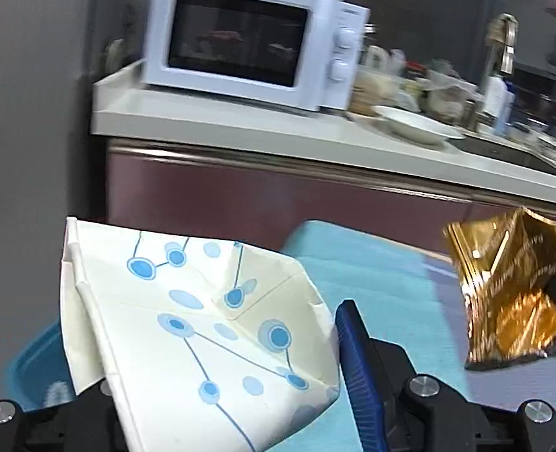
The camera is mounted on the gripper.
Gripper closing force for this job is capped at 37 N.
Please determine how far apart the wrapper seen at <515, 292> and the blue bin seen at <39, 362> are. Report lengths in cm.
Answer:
40.8 cm
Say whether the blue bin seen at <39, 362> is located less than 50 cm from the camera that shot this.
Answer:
yes
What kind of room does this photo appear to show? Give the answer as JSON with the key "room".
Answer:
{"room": "kitchen"}
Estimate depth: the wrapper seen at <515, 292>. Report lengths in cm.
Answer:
That's 18.8 cm.
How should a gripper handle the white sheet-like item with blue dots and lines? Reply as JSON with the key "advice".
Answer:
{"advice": "Pinch it lightly and move slowly, since it is thin and flexible and could tear or crumple."}
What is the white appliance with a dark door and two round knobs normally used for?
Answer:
Heating food
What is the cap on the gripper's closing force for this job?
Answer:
The gripper's closing force is capped at 37 N.
